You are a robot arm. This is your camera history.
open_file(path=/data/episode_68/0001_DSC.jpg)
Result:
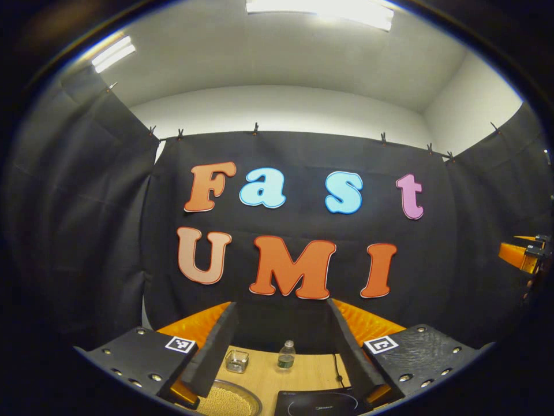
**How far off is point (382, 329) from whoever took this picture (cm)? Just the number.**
7.5

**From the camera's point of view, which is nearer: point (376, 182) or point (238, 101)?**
point (376, 182)

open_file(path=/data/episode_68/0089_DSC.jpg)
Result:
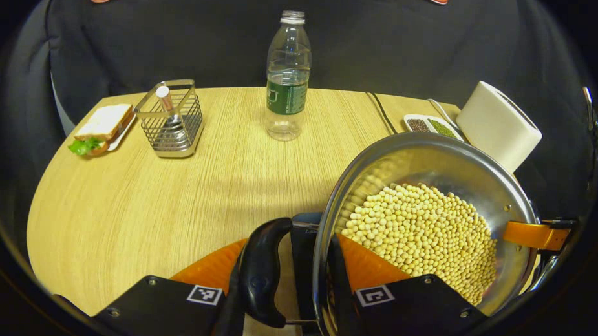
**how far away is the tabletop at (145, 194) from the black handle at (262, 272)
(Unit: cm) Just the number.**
24.1

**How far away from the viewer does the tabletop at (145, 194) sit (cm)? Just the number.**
23.3

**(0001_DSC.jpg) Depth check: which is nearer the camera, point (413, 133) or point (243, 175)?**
point (243, 175)

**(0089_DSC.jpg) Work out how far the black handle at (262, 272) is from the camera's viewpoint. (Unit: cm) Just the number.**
9.6

